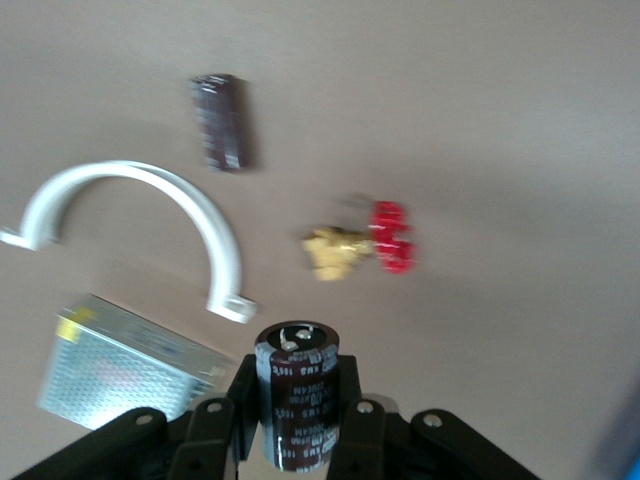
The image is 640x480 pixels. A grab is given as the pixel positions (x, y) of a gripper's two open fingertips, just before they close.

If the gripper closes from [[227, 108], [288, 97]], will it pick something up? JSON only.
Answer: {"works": false, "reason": "finger_hits_object"}

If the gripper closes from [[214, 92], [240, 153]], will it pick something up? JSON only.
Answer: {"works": false, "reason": "too_narrow"}

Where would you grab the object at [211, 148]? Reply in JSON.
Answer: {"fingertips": [[198, 128], [257, 118]]}

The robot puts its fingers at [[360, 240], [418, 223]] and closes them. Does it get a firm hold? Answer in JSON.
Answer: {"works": true}

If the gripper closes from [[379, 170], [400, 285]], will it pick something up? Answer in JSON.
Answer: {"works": true}

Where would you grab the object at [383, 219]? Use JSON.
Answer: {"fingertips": [[359, 239], [418, 222]]}

